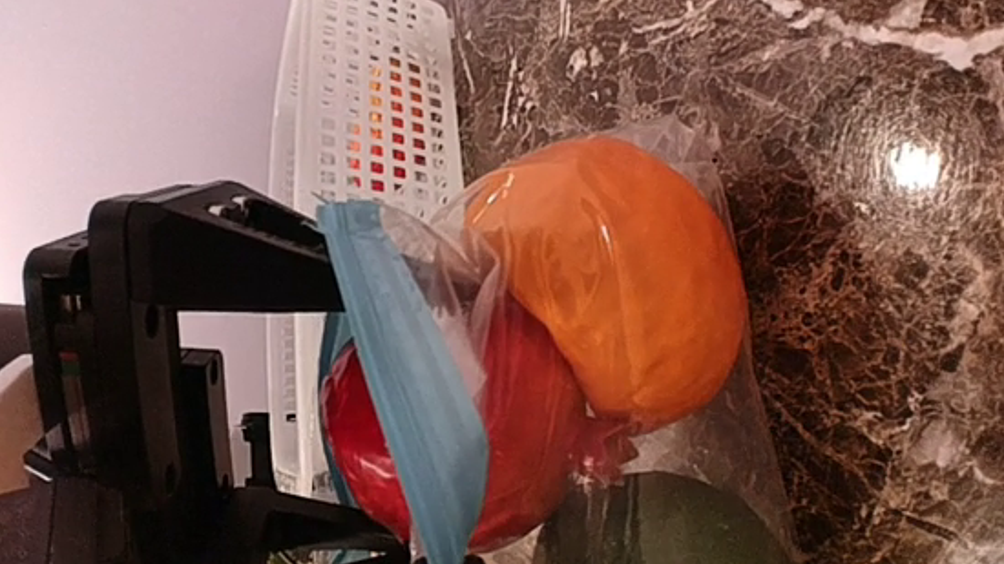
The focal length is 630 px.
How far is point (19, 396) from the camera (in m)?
0.12
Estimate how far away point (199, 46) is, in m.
0.69
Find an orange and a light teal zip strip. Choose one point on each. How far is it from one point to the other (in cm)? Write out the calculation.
Orange: pixel (612, 249), depth ~ 12.7 cm
Light teal zip strip: pixel (437, 440), depth ~ 8.3 cm
Offset in the image plane ~ 4.5 cm
Depth offset = 12.7 - 8.3 = 4.4 cm
Total distance = sqrt(offset in the image plane**2 + depth offset**2) = sqrt(4.5**2 + 4.4**2) = 6.3 cm
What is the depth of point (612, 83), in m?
0.23
